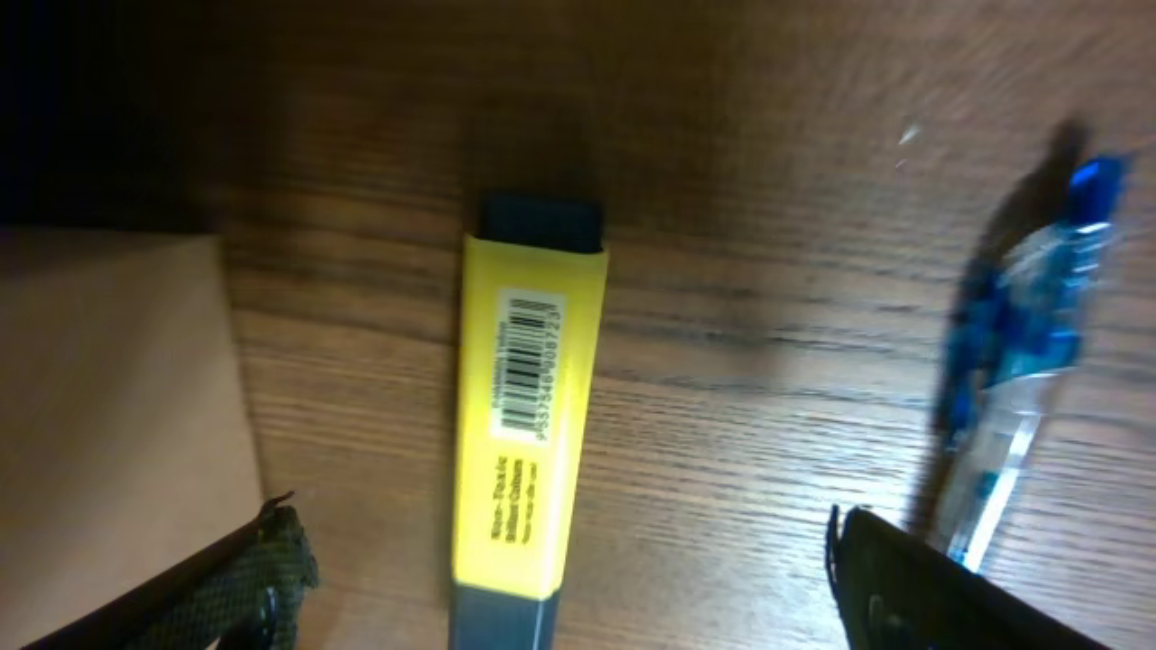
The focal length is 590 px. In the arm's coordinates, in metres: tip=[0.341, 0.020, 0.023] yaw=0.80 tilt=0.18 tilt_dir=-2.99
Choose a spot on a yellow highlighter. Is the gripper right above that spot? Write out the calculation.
Yellow highlighter: pixel (535, 255)
Where the gripper would land: (590, 454)
Offset right in the image ~ -0.009 m
Offset up in the image ~ 0.043 m
Image right, in the arm's axes = (cos(yaw), sin(yaw)) = (cos(0.80), sin(0.80)) = (0.697, 0.717)
Image up, in the arm's axes = (-sin(yaw), cos(yaw)) = (-0.717, 0.697)
Move = offset right * image right + offset up * image up = -0.009 * (0.697, 0.717) + 0.043 * (-0.717, 0.697) = (-0.037, 0.024) m
New position = tip + move = (0.341, 0.020) + (-0.037, 0.024) = (0.304, 0.044) m
Length of the move = sqrt((-0.037)**2 + 0.024**2) = 0.044 m
Lined up (within 0.02 m)? 0.044 >= 0.02, so no
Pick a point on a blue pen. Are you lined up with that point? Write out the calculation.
Blue pen: pixel (1017, 336)
Where the gripper would land: (590, 454)
Offset right in the image ~ 0.075 m
Offset up in the image ~ 0.029 m
Image right, in the arm's axes = (cos(yaw), sin(yaw)) = (cos(0.80), sin(0.80)) = (0.697, 0.717)
Image up, in the arm's axes = (-sin(yaw), cos(yaw)) = (-0.717, 0.697)
Move = offset right * image right + offset up * image up = 0.075 * (0.697, 0.717) + 0.029 * (-0.717, 0.697) = (0.031, 0.074) m
New position = tip + move = (0.341, 0.020) + (0.031, 0.074) = (0.372, 0.094) m
Length of the move = sqrt(0.031**2 + 0.074**2) = 0.080 m
Lined up (within 0.02 m)? 0.080 >= 0.02, so no
